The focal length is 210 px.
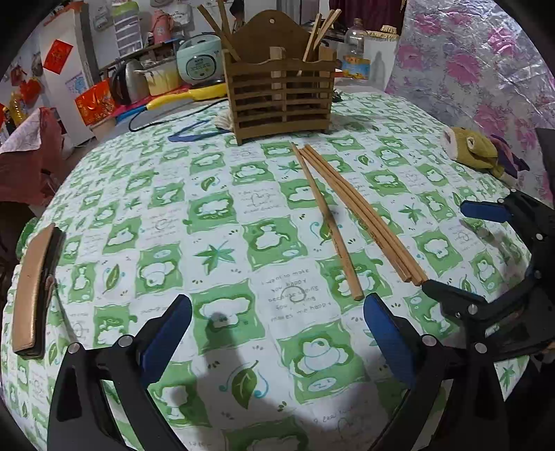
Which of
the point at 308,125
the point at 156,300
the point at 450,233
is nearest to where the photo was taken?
the point at 156,300

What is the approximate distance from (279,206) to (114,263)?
0.16 m

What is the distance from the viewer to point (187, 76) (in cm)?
59.0

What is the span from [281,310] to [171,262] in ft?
0.30

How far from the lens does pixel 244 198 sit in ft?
0.63

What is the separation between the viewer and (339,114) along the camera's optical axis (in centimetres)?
34.0

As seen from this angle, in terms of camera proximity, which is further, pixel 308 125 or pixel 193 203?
pixel 308 125

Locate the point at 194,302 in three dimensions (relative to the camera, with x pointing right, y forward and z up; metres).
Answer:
(-0.056, 0.129, -0.044)

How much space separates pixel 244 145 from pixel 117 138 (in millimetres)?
399

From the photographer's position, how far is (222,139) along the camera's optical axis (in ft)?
0.91

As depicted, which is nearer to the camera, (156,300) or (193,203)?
(156,300)

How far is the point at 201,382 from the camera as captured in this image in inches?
3.74

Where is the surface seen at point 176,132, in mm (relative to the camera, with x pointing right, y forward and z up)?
(-185, 319, 188)

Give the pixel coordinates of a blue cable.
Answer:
[185, 138]

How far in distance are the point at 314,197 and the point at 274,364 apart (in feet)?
0.47

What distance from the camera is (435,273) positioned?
137mm

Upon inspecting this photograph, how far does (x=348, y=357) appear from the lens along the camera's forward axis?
105mm

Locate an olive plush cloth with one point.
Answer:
[475,149]

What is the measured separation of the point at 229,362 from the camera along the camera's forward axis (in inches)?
4.14

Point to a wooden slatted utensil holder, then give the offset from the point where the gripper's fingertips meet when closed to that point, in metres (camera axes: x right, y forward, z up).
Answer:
(281, 97), offset (0.003, 0.103, 0.214)
